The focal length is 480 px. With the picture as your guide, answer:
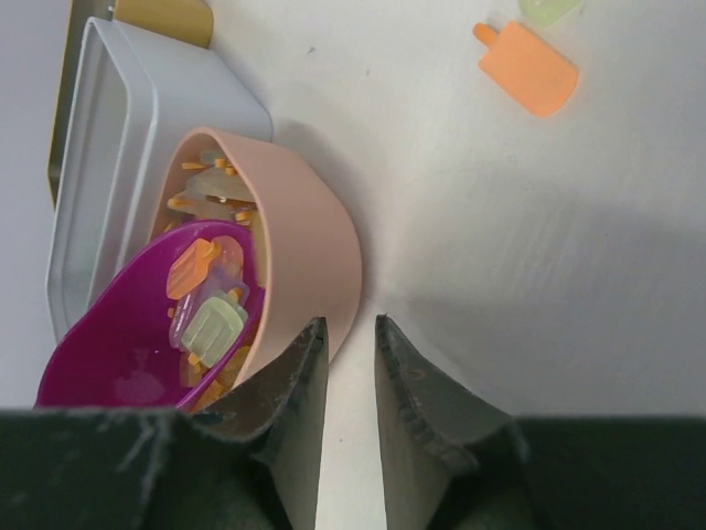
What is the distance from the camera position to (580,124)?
11.4cm

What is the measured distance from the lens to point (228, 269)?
173 mm

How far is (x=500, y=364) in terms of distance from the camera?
129 mm

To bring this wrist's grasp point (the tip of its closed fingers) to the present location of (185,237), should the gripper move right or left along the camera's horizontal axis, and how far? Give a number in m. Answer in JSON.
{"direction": "left", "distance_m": 0.066}

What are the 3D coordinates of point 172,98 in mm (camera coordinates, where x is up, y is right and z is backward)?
(66, -72, -189)

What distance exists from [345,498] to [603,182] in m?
0.14

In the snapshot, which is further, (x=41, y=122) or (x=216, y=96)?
(x=41, y=122)

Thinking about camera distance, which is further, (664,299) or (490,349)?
(490,349)

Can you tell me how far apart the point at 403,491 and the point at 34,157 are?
1.850ft

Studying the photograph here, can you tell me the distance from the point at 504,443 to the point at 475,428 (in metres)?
0.04

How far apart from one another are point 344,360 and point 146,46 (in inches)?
6.35

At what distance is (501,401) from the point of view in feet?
0.42

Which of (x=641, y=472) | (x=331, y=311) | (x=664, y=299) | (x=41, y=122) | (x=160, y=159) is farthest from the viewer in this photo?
(x=41, y=122)

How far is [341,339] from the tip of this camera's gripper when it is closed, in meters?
0.02

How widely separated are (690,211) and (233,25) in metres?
0.23

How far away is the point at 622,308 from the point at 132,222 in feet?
0.63

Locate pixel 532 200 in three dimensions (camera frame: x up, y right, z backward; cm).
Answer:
(1.7, 4.6, -12.3)

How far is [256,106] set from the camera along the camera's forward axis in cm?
21.6

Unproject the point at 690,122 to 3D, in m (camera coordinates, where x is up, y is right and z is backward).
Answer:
(0.029, 0.069, -0.097)

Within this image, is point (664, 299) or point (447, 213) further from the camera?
point (447, 213)

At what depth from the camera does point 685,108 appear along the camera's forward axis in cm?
9.8

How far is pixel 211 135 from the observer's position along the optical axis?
0.17m

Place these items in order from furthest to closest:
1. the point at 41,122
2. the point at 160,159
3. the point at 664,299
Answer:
1. the point at 41,122
2. the point at 160,159
3. the point at 664,299

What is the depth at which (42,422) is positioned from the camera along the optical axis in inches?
1.31

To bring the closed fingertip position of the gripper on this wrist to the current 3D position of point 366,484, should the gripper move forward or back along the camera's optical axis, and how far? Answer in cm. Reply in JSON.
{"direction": "forward", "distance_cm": 1.9}

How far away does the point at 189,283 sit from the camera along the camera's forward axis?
0.613 feet

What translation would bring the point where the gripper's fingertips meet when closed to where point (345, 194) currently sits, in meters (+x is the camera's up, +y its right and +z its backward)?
(0.045, -0.002, -0.030)
